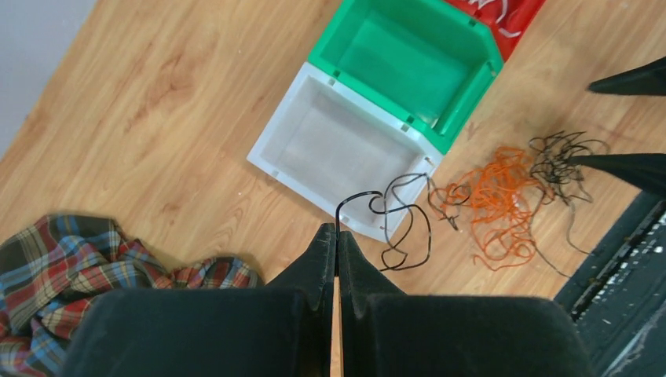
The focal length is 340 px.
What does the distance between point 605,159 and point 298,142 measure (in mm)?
312

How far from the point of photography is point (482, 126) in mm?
411

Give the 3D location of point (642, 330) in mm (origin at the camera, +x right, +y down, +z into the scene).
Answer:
(363, 166, 402)

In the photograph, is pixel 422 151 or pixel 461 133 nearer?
pixel 422 151

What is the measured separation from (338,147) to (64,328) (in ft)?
1.248

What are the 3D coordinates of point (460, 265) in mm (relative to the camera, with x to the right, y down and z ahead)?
(152, 92, 422)

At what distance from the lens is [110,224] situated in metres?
0.447

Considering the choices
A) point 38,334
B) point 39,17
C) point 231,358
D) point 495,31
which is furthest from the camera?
point 39,17

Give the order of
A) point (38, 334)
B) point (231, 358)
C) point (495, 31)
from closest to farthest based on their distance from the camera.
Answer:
point (231, 358) < point (495, 31) < point (38, 334)

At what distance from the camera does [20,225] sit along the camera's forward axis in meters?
0.472

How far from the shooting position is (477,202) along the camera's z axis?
0.415m

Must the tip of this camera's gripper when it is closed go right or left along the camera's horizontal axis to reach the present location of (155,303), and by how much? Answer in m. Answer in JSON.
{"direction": "left", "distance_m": 0.018}

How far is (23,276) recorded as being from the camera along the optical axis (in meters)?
0.412

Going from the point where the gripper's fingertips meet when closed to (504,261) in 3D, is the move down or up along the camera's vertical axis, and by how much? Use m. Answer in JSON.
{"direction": "down", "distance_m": 0.067}

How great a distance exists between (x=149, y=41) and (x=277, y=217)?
288mm

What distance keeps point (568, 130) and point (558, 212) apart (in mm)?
99

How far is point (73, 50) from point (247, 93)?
250 mm

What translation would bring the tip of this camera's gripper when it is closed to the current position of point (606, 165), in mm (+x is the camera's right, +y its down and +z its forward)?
(218, -40, 122)

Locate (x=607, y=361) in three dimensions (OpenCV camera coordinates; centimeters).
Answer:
(32.8, 20.7, 40.9)

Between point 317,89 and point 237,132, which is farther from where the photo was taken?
point 237,132

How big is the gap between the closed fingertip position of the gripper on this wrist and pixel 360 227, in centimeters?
20.9

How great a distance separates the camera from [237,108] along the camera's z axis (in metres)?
0.438

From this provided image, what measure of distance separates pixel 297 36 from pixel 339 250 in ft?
1.261

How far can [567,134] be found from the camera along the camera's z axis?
0.403 metres

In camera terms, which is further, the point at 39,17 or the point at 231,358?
the point at 39,17

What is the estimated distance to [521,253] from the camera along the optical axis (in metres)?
0.415

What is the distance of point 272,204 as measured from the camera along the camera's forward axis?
1.442 feet
